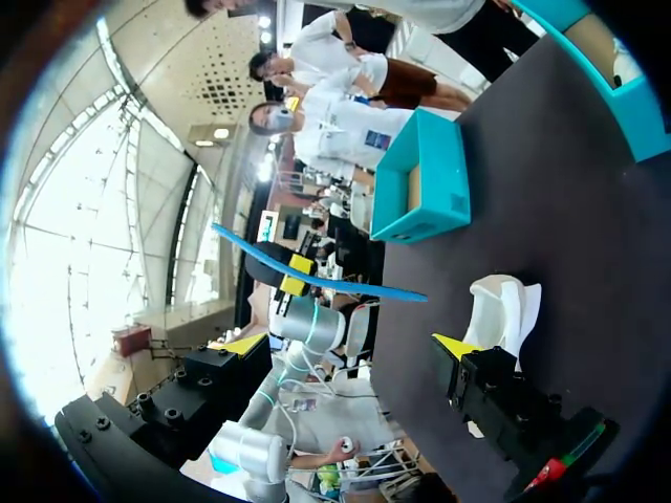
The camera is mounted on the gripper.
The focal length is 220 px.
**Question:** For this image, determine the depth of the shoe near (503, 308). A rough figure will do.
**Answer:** 10 inches

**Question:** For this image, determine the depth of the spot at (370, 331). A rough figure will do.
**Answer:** 62 inches

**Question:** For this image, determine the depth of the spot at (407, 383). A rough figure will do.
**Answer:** 24 inches

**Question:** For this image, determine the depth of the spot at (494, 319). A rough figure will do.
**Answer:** 11 inches

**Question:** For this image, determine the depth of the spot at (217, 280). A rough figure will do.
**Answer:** 256 inches

